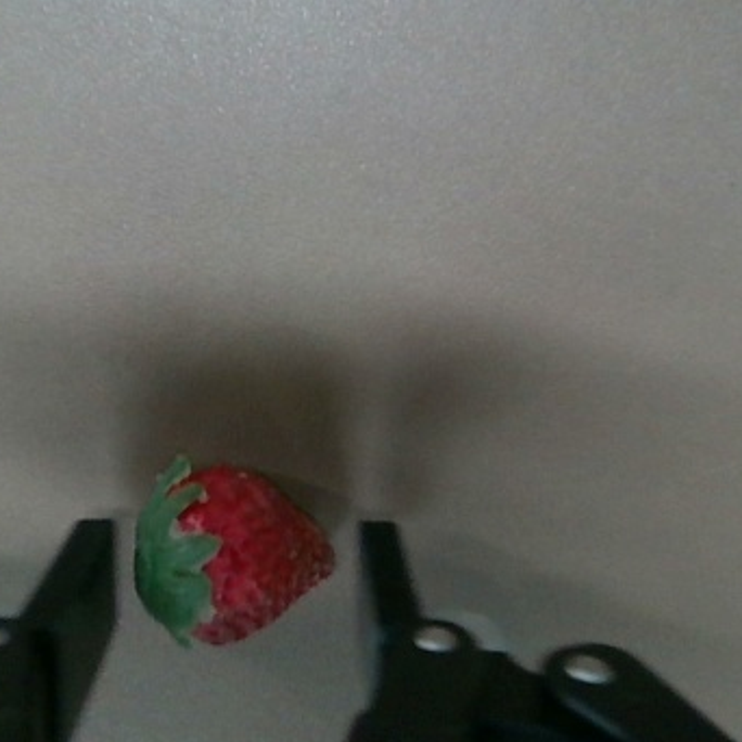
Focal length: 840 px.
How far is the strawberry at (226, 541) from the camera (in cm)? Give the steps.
Actual size ≈ 3.0 cm
Edges: (153, 615), (279, 489)
Size in pixels = √((279 − 153)² + (615 − 489)²) = 178 px
Distance = focal length × actual size ÷ size in pixels = 840 × 3.0 ÷ 178 = 14.2 cm
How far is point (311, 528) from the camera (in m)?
0.156
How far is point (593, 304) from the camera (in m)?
0.160
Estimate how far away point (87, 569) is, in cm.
14.1
